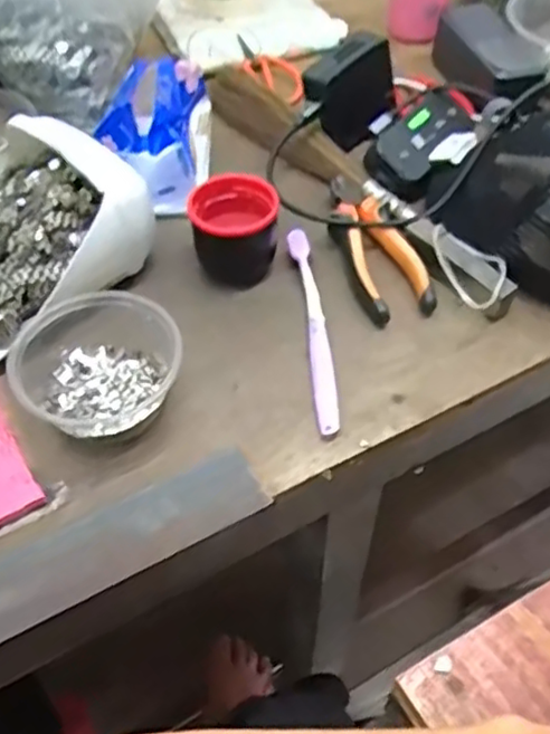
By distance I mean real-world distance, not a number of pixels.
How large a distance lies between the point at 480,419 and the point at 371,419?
0.095 m

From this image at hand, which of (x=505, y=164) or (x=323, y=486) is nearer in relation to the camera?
(x=323, y=486)

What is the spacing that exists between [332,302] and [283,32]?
0.383m

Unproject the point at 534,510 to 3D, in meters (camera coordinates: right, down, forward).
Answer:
(0.373, 0.206, 1.048)

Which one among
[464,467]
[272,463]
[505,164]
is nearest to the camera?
[272,463]

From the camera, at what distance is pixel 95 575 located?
40.7 centimetres

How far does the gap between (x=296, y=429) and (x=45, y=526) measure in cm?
16.9

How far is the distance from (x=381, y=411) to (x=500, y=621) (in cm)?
14.9

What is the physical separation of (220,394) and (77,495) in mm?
116

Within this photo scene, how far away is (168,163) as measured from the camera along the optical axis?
585mm

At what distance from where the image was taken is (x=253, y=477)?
45.5 cm

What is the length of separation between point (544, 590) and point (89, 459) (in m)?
0.297

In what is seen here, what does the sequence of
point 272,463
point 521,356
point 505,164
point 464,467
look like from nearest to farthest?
point 272,463 → point 521,356 → point 505,164 → point 464,467

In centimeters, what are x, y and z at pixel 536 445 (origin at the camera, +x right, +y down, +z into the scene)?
(44.9, 13.6, 126.3)

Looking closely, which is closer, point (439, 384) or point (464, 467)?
point (439, 384)

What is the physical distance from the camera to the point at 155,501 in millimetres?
440

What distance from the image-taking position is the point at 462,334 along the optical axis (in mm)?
533

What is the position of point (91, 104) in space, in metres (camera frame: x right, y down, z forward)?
(-0.165, -0.235, 0.662)

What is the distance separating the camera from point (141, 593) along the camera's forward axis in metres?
0.435

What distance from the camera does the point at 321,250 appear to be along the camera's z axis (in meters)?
0.595

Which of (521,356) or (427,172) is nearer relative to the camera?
(521,356)

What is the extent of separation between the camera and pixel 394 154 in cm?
59.8

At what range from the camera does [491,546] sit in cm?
102.2
